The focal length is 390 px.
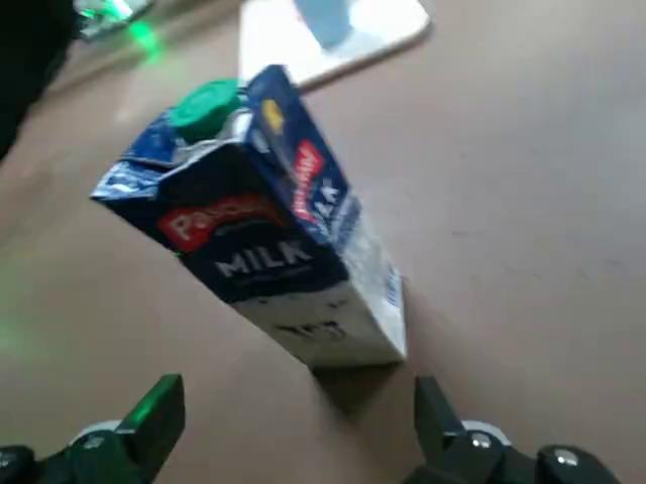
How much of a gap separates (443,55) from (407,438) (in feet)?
1.319

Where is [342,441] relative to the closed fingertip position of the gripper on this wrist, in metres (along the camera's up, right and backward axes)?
(-0.073, 0.020, -0.094)

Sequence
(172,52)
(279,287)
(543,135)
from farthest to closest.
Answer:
(172,52)
(543,135)
(279,287)

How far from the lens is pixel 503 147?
13.29 inches

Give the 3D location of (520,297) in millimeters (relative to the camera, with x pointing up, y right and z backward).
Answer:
(-36, 131, -261)

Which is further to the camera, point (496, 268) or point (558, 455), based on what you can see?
point (496, 268)

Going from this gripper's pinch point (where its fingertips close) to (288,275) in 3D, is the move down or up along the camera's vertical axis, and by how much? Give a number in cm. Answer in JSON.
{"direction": "up", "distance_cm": 4.0}

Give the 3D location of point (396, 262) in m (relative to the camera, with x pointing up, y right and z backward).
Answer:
(-0.015, 0.057, -0.311)

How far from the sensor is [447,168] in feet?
1.139

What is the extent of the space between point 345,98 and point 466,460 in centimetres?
43.9

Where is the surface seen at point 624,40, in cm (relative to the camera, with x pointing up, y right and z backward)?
(18.7, 27.6, -35.8)

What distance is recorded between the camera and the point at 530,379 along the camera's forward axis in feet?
0.759

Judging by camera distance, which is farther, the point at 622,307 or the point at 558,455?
the point at 622,307

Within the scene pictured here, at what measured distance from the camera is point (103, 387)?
34.8cm

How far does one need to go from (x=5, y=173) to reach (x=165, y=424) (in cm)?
83.8

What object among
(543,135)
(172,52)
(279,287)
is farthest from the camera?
(172,52)

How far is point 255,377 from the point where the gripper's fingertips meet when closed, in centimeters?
15.7

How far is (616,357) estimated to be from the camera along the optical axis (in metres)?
0.222

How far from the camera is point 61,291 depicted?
45.4 centimetres

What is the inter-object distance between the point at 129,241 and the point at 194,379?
0.220 meters

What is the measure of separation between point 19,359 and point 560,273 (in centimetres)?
51.5

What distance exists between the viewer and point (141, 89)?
2.370ft

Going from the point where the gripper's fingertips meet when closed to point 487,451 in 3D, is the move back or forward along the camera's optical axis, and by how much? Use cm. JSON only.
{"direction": "back", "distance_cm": 6.4}

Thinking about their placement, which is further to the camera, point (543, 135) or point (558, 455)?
point (543, 135)

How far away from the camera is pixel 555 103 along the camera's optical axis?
34.5 centimetres

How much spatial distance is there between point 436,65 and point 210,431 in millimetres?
429

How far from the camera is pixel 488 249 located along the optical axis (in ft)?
0.949
